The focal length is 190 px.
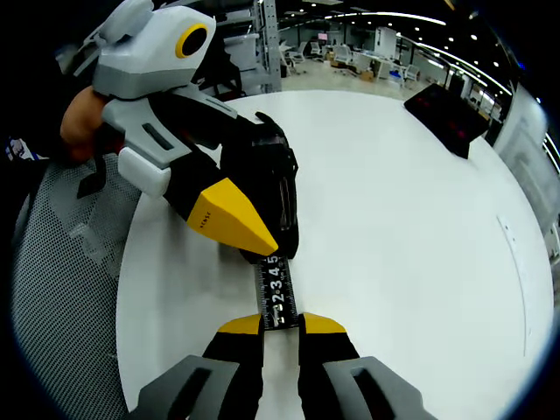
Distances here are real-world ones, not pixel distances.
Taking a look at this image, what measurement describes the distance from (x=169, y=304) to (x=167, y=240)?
0.067 metres

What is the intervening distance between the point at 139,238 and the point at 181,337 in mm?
124

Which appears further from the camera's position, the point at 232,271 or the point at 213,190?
the point at 232,271

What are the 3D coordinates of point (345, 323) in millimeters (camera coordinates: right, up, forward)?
(46, -75, 117)

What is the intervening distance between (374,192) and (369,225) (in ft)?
0.144

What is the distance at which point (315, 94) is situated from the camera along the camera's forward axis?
38.1cm

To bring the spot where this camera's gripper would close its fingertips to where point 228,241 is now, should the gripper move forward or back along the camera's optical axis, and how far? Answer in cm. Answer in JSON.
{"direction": "back", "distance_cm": 2.6}

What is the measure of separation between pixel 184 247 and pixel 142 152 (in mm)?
113

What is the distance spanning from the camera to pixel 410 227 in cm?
15.4

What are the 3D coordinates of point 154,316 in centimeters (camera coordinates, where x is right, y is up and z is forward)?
(-11.6, -8.5, 12.2)

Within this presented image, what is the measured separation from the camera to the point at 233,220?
9.3cm

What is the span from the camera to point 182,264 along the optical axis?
14.9cm

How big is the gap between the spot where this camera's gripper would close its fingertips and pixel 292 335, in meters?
0.023

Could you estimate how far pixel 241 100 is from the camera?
393 mm

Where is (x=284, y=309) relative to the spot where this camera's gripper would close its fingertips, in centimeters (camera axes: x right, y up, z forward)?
(-0.3, 0.5, -1.5)

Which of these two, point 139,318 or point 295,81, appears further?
point 295,81

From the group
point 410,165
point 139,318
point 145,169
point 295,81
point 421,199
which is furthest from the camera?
point 295,81

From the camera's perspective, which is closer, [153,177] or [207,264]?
[153,177]

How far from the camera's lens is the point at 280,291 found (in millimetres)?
125

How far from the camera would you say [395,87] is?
2614 millimetres

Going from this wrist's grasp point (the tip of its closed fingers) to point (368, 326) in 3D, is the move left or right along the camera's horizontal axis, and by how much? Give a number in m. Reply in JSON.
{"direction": "right", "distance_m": 0.061}

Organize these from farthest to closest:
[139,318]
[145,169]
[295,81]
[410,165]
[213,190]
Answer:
[295,81]
[410,165]
[139,318]
[213,190]
[145,169]

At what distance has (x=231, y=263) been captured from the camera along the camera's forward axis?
5.85 inches

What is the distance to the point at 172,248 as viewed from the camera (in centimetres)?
15.8

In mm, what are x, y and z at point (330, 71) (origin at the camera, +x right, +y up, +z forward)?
(1044, 3317, 2973)

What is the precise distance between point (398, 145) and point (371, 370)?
0.298m

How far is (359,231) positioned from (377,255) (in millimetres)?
27
